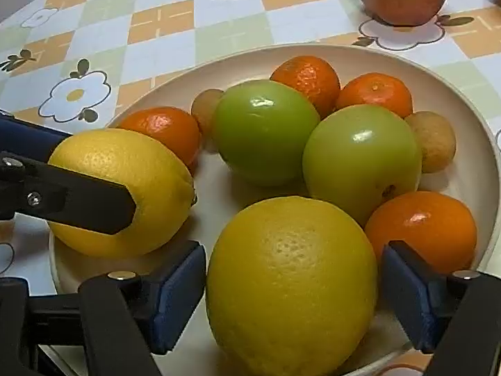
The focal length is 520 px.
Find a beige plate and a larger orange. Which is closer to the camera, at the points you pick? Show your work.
Beige plate: at (473, 178), depth ≈ 20.9 cm
Larger orange: at (434, 224), depth ≈ 16.9 cm
Depths: 16.9 < 20.9
Answer: larger orange
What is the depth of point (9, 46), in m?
0.437
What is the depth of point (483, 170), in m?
0.205
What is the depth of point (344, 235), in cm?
13.7
